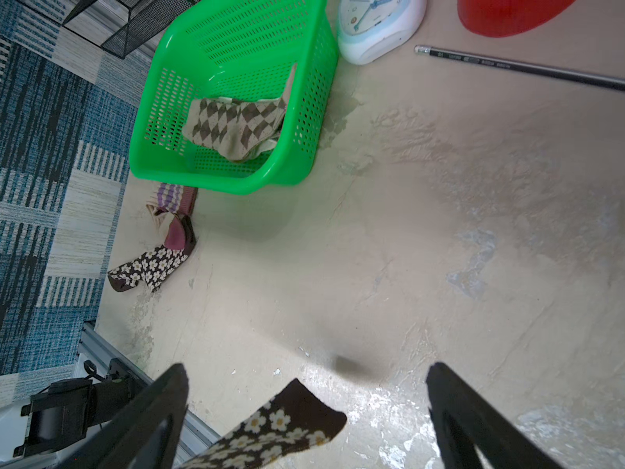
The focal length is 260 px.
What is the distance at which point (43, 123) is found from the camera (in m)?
0.598

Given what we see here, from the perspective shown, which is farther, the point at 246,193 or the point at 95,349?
the point at 95,349

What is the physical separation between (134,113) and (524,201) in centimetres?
92.4

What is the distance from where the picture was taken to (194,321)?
44.3 centimetres

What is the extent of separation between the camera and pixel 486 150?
0.249m

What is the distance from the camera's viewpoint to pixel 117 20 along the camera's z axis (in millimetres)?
638

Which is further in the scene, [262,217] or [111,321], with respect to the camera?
[111,321]

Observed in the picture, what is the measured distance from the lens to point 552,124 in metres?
0.227

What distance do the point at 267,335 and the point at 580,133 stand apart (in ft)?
1.212

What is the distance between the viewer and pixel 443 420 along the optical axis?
0.285ft

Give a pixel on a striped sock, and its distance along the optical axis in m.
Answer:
(172,194), 0.529 m

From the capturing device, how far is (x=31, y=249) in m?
0.602

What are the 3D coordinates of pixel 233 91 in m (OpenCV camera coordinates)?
(-0.148, -0.248, 0.484)

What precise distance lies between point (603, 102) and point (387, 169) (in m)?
0.172

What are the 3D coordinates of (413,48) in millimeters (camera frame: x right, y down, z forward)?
(116, -200, 305)

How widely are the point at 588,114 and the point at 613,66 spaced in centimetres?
3.9

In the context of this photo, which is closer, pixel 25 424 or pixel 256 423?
pixel 256 423

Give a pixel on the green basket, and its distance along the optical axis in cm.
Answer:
[220,184], 30.2 cm

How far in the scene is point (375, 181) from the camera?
304 millimetres
